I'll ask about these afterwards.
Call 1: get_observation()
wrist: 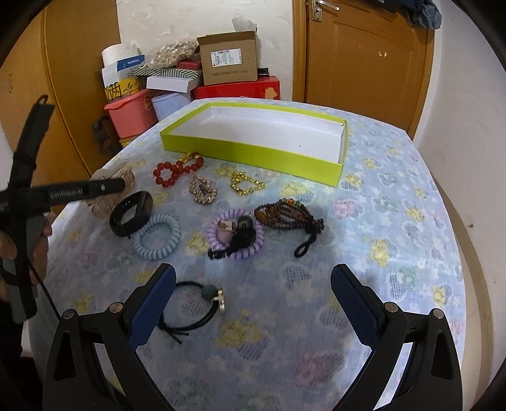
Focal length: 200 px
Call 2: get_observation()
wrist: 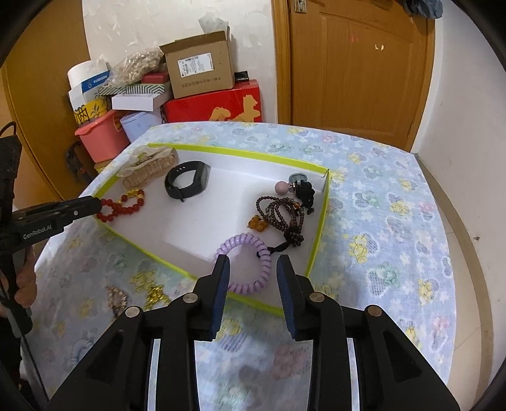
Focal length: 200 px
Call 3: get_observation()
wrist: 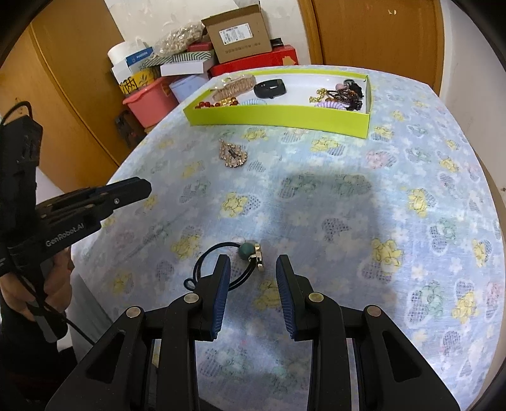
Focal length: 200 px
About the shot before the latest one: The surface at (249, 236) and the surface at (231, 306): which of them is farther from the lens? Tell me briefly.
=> The surface at (249, 236) is further.
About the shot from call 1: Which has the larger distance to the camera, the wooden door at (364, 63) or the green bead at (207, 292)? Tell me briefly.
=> I'd go with the wooden door.
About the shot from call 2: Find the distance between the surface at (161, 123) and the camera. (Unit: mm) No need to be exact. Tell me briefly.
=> I'd say 684 mm.
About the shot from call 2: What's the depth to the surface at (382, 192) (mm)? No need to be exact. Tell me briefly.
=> 209 mm from the camera.
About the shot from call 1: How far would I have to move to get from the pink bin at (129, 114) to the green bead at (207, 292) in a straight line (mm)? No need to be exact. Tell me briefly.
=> approx 922 mm
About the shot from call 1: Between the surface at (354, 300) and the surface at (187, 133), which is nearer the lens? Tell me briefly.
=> That's the surface at (354, 300).
